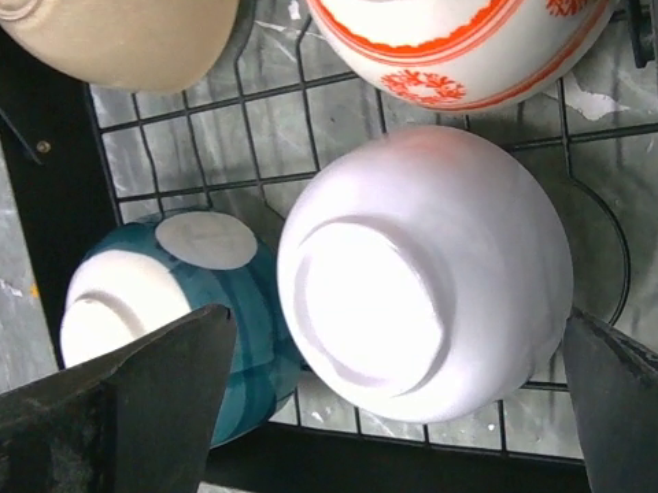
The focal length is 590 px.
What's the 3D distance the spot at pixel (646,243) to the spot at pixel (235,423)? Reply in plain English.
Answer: The estimated distance from the spot at pixel (235,423) to the spot at pixel (646,243) is 17.9 centimetres.
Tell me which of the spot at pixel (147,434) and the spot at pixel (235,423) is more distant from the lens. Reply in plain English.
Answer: Between the spot at pixel (147,434) and the spot at pixel (235,423), the one lying at greater depth is the spot at pixel (235,423).
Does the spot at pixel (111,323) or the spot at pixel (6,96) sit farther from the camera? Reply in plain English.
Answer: Of the spot at pixel (111,323) and the spot at pixel (6,96), the one with the larger depth is the spot at pixel (6,96).
